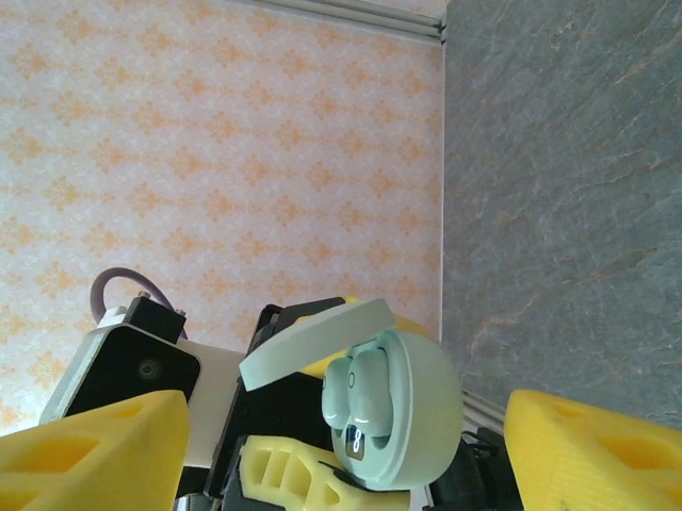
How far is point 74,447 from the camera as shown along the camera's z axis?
0.07m

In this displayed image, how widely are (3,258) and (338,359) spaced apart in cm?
75.5

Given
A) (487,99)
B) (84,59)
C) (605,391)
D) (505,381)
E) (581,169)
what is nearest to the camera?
(605,391)

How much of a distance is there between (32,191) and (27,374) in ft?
0.96

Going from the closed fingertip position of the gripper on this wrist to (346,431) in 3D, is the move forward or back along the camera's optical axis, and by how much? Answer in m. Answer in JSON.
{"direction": "forward", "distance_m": 0.027}

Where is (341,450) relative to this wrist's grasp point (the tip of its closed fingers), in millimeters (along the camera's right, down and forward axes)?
(-1, 24, 29)

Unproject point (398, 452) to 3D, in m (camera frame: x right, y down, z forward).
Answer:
(0.012, 0.045, 0.092)

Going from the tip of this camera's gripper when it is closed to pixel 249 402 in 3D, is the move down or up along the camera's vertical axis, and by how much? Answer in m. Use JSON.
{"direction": "down", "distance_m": 0.026}

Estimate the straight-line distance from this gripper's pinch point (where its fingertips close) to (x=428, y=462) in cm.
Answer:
2.3

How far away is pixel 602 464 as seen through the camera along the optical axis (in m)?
0.06

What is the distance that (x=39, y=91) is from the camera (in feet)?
2.23

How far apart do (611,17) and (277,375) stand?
0.53 meters

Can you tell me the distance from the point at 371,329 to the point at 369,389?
15mm

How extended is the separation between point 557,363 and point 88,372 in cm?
49.1

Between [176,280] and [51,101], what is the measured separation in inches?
14.08

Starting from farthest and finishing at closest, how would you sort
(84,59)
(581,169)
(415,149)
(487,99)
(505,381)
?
(415,149), (84,59), (487,99), (505,381), (581,169)

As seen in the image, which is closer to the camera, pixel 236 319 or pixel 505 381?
pixel 505 381

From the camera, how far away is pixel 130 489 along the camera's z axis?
0.07m

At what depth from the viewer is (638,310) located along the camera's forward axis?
1.289 ft

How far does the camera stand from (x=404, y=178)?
849mm

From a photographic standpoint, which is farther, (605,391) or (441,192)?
(441,192)

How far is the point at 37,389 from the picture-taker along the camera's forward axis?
25.85 inches

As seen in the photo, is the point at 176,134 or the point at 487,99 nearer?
the point at 487,99

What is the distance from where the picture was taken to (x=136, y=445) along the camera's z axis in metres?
0.07

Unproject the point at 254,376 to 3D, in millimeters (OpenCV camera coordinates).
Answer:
(-22, 30, 101)

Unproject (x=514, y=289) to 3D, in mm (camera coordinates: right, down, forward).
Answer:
(231, 51, 568)

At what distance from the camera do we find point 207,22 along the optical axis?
757 millimetres
